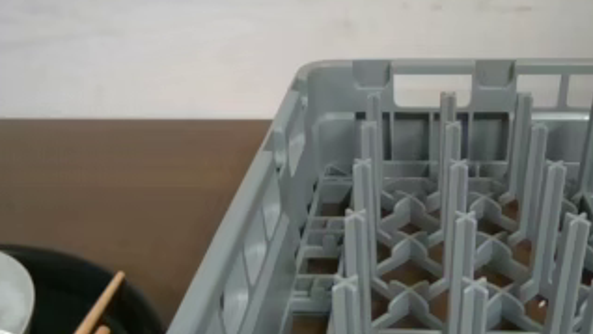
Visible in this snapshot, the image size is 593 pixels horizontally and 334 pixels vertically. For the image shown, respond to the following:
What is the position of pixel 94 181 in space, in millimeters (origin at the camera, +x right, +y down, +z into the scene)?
(-174, 13, 555)

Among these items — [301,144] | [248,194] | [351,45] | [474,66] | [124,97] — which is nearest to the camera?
[248,194]

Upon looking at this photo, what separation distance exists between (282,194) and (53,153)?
34.1 centimetres

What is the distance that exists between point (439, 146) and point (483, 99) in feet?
0.168

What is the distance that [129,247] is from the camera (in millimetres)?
457

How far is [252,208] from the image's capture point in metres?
0.297

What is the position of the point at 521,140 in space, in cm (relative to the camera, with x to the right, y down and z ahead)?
(17.0, -2.0, 44.0)

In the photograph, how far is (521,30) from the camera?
56.0 centimetres

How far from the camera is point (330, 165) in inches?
19.46

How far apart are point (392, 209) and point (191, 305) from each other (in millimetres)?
235

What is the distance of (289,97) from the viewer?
0.413 meters

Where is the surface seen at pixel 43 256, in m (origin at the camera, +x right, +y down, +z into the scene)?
(-0.164, 0.059, 0.419)

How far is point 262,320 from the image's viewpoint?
11.84 inches

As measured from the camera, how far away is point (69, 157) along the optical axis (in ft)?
1.977

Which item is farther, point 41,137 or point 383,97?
point 41,137

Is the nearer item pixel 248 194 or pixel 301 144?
pixel 248 194

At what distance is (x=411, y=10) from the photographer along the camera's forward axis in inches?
22.53

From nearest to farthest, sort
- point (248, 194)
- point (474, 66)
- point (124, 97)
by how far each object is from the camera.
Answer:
point (248, 194) < point (474, 66) < point (124, 97)

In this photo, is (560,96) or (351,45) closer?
(560,96)

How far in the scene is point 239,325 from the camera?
0.268 m

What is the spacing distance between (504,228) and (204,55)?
1.173 feet

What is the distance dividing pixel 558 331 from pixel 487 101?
0.715ft

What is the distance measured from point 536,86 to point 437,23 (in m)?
0.139
